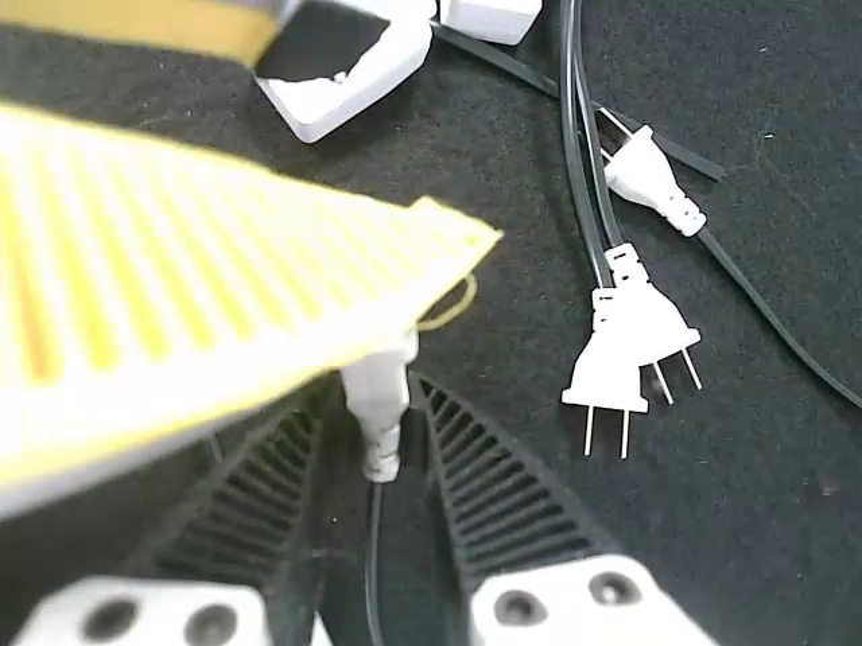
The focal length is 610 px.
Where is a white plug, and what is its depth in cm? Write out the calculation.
Location: (380, 440)
Opposite edges: (346, 397), (407, 407)
Span in pixels = √((407 − 346)² + (407 − 397)²) = 62 px
Actual span ≈ 1.1 cm
Distance = focal length × actual span ÷ span in pixels = 610 × 1.1 ÷ 62 = 10.8 cm
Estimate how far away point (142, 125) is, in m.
0.178
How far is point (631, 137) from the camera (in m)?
0.209
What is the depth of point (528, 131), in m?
0.208
